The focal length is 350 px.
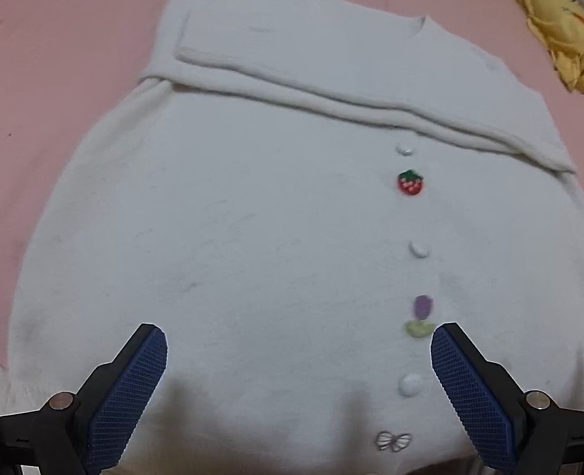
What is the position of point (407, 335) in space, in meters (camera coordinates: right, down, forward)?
(0.071, 0.060, 0.200)

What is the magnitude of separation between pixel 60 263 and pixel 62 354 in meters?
0.055

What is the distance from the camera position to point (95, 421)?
6.4cm

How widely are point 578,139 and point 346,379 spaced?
50.6 centimetres

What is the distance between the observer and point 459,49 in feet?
1.254

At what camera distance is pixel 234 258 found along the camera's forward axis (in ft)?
0.673

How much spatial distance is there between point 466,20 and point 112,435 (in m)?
0.704

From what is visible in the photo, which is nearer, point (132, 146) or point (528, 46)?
point (132, 146)

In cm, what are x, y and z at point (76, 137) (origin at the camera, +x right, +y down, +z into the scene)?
(-17.0, -7.8, 22.8)

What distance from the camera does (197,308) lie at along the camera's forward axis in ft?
0.624

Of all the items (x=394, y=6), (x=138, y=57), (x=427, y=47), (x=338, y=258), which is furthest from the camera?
(x=394, y=6)

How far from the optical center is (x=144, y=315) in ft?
0.598

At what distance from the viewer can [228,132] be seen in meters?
0.247

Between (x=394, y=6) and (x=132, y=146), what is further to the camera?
(x=394, y=6)

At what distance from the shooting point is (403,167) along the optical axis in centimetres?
25.9

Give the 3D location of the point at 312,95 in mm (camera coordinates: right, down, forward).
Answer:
(17, -121, 280)

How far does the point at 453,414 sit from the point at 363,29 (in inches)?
15.99

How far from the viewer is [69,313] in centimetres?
16.9

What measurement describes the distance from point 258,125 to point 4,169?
213mm

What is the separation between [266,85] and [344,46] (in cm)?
12.0

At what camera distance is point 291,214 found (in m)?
0.224

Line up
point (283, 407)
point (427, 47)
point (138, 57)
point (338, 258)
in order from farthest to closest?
point (427, 47), point (138, 57), point (338, 258), point (283, 407)
